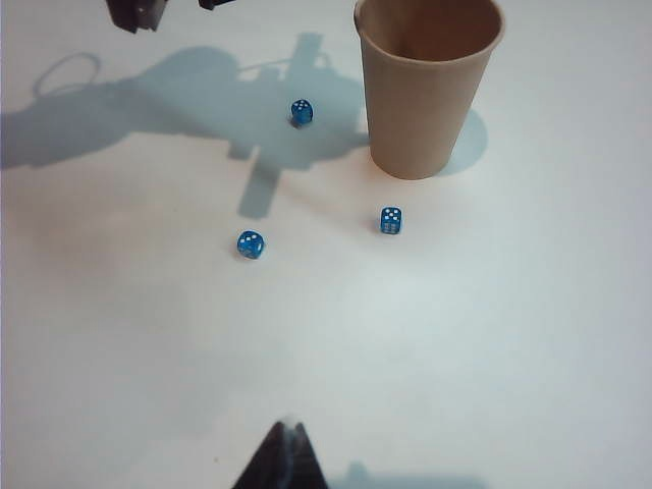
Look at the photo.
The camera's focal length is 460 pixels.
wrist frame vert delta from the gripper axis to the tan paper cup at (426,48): Up: 3.7 cm
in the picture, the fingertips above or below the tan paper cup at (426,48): Below
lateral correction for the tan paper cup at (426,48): Right: 5.9 cm
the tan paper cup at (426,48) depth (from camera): 26.9 cm
